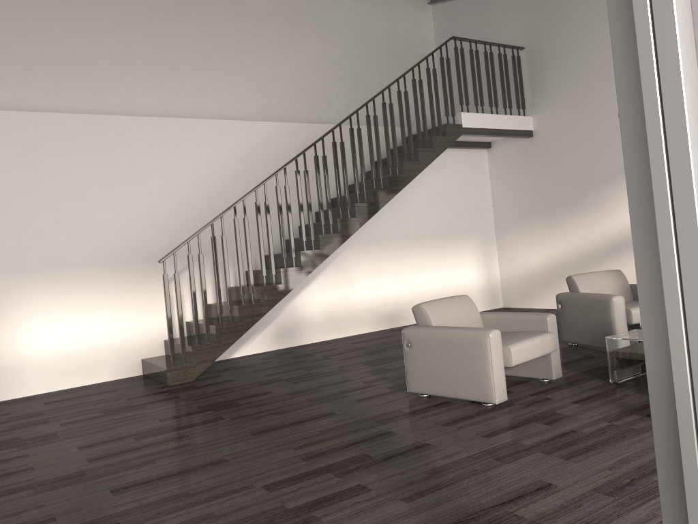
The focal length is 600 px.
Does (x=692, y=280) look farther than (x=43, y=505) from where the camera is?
No

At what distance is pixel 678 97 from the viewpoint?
103cm

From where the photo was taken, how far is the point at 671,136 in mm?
1050

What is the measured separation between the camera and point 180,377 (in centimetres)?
618

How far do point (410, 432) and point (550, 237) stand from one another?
20.4 ft

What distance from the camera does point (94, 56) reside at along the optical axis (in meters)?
7.85

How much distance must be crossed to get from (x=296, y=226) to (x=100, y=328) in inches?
109

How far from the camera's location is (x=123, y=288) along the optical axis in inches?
271

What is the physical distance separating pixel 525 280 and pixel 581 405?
585 cm

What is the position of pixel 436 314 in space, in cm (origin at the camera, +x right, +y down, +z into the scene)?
(69, 60, 479)

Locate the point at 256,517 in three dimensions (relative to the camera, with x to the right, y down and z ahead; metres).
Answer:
(-0.42, 1.28, 2.77)

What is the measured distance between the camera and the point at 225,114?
8781 mm

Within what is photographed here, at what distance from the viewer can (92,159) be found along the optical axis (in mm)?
6799

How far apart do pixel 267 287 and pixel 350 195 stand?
195 centimetres

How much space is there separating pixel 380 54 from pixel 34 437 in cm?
801

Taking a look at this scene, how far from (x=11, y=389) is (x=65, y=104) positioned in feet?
11.6

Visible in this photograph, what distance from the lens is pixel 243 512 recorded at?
2.84 metres

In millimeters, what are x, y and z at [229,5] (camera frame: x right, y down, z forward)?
(-1771, -3442, 8940)

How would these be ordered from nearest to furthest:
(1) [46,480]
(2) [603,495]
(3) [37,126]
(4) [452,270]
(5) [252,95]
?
1. (2) [603,495]
2. (1) [46,480]
3. (3) [37,126]
4. (5) [252,95]
5. (4) [452,270]

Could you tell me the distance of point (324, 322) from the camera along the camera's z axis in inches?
326

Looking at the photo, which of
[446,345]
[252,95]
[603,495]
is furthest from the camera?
[252,95]

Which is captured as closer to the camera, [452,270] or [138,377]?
[138,377]

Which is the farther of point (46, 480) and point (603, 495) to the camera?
point (46, 480)
